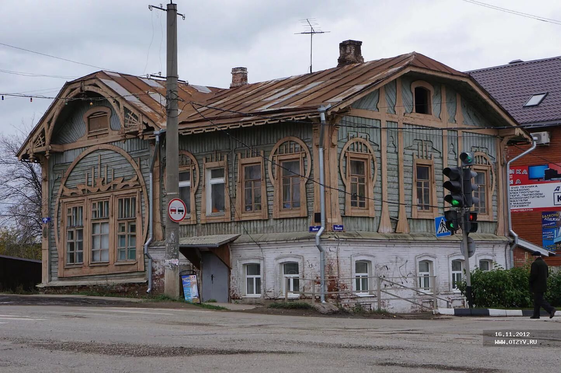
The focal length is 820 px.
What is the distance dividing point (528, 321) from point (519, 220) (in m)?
19.8

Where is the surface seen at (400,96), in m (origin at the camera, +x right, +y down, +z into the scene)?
(3.77, -2.81, 25.62)

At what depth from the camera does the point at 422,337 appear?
486 inches

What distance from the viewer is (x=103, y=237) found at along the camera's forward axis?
29.2 metres

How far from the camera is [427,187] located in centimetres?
2616

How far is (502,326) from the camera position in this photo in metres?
14.3

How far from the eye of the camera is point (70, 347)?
10.8 m

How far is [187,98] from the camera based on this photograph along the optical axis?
3014 centimetres

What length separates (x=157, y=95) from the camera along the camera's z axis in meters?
29.3

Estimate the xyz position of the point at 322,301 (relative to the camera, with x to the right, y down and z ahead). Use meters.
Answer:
(1.17, 3.18, 22.61)

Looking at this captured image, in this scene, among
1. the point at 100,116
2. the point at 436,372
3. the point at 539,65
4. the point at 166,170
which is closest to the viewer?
the point at 436,372

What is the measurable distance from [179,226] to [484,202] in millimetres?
10392

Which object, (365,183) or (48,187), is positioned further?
(48,187)

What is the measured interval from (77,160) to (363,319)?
15.7 m

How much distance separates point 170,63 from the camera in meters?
22.7

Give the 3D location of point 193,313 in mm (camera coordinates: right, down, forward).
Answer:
(-1968, 2856, 18375)

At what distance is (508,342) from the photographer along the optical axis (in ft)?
37.2

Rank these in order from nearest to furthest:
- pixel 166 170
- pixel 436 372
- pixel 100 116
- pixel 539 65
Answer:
pixel 436 372, pixel 166 170, pixel 100 116, pixel 539 65

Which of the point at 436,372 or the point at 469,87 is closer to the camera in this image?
the point at 436,372

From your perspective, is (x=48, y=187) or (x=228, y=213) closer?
(x=228, y=213)

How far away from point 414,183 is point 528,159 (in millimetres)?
11007

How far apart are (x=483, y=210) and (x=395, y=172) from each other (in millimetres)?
4438

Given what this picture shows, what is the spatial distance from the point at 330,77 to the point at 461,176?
391 inches
